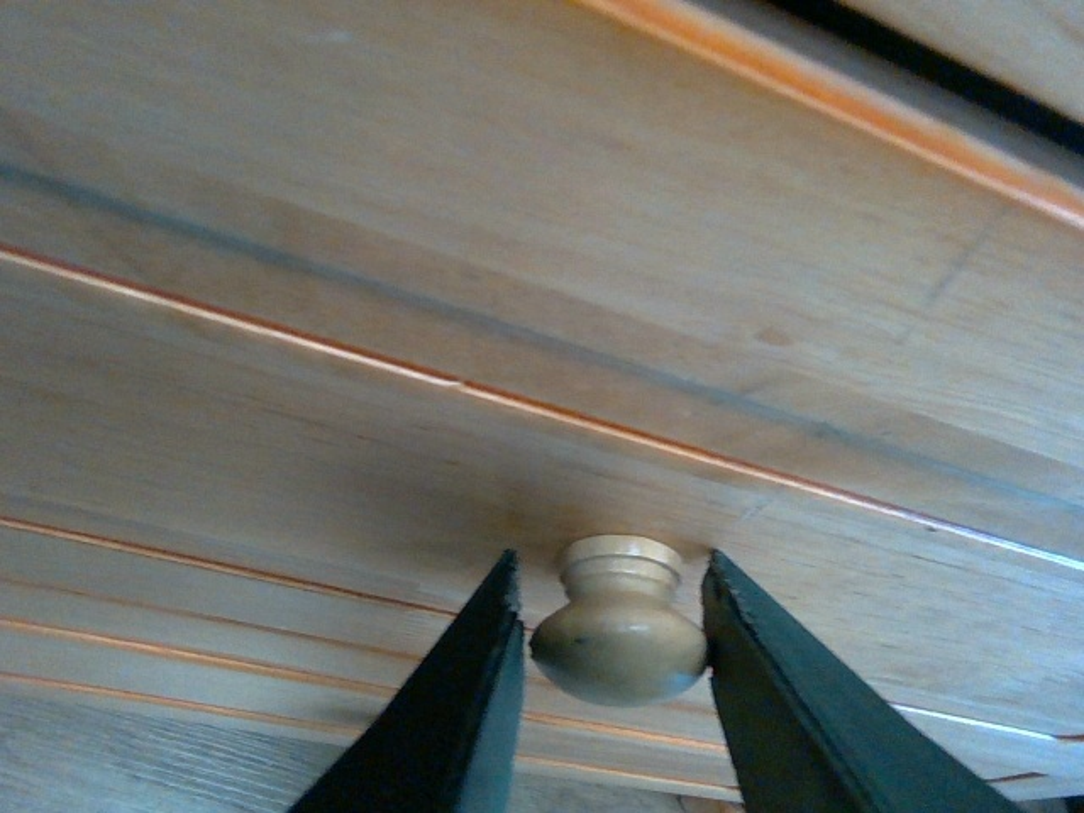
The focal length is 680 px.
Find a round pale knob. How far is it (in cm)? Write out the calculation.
Position in the image: (622, 641)
Edge pixels: (619, 534), (619, 705)
Apparent span = 705 - 534 = 171 px
Actual span: about 2.3 cm
Distance from the camera = focal length * actual span / apparent span = 680 * 2.3 / 171 = 9.1 cm
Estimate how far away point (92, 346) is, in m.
0.067
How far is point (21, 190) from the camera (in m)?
0.060
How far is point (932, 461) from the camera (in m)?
0.078
